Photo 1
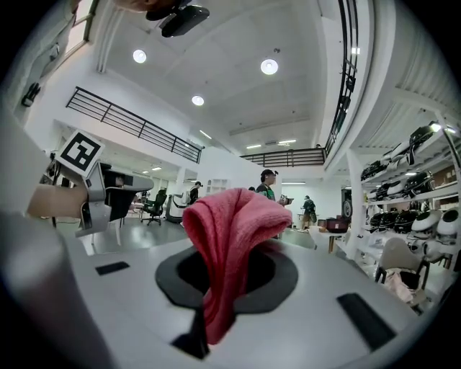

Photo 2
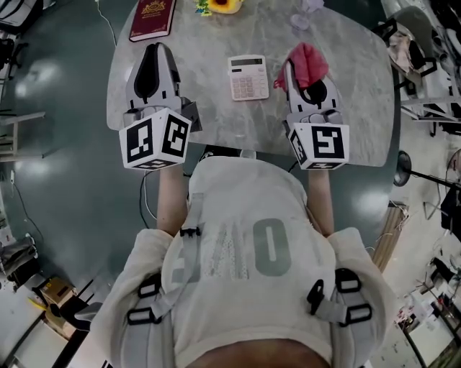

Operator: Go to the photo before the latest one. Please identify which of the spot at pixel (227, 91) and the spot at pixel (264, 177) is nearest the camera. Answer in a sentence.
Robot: Looking at the spot at pixel (227, 91) and the spot at pixel (264, 177), the camera sits closer to the spot at pixel (264, 177).
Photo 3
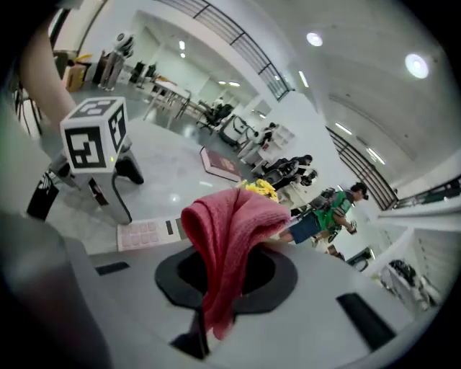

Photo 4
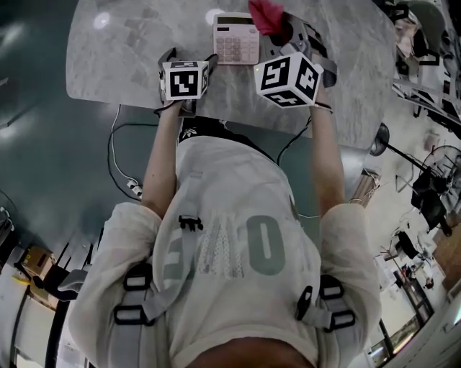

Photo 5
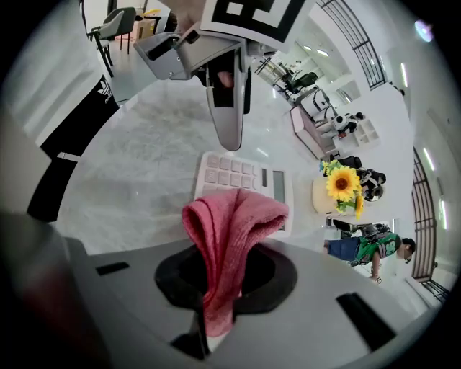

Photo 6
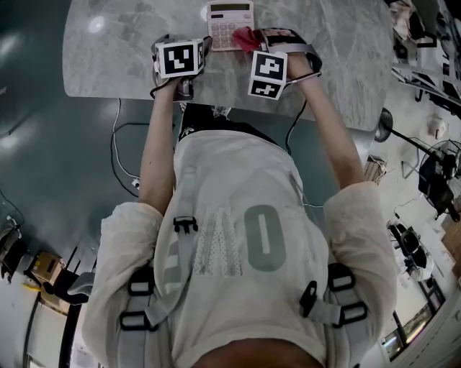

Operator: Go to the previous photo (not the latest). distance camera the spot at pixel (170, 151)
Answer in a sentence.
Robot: Measured from the camera, the spot at pixel (170, 151) is 0.14m away.
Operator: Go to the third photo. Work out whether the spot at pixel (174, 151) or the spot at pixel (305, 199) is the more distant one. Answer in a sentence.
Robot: Of the spot at pixel (174, 151) and the spot at pixel (305, 199), the one farther from the camera is the spot at pixel (305, 199).
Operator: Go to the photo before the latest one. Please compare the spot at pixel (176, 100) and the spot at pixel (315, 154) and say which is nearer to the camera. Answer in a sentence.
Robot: From the camera's viewpoint, the closer of the spot at pixel (176, 100) and the spot at pixel (315, 154) is the spot at pixel (176, 100).
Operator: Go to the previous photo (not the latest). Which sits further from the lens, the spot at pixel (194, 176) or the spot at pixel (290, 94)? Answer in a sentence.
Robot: Checking the spot at pixel (290, 94) against the spot at pixel (194, 176), the farther from the camera turns out to be the spot at pixel (290, 94).
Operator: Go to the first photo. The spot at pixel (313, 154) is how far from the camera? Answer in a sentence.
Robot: The z-distance from the camera to the spot at pixel (313, 154) is 4.05m.
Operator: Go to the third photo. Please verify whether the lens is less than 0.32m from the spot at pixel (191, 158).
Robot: no
